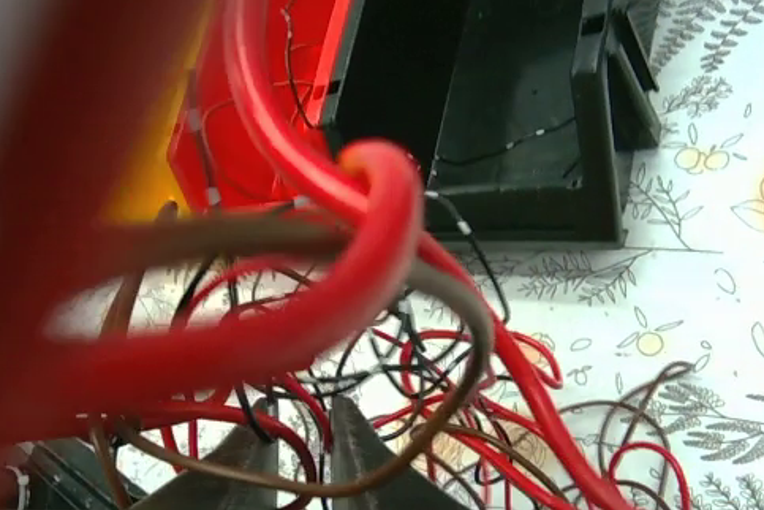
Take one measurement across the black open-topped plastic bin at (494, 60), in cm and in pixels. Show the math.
True size ≈ 12.7 cm
Opposite edges: (341, 55), (649, 103)
Apparent size = √((649 - 341)² + (103 - 55)²) = 312 px
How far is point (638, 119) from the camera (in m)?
0.230
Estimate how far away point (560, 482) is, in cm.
24.2
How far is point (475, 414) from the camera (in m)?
0.270
